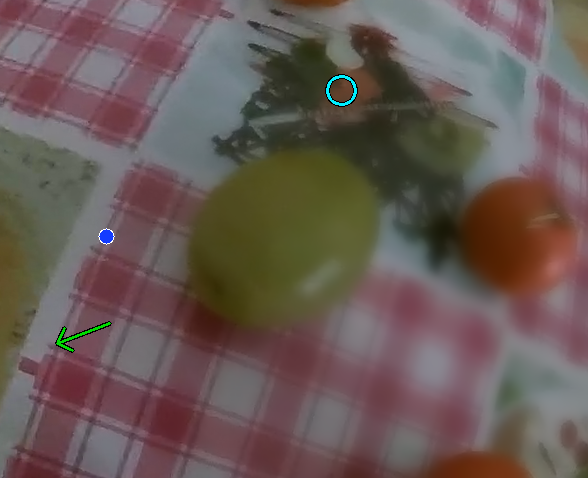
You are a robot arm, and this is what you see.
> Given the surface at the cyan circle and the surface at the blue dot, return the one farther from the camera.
the surface at the cyan circle
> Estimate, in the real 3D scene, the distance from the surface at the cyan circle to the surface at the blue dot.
0.087 m
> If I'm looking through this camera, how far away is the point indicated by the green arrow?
0.119 m
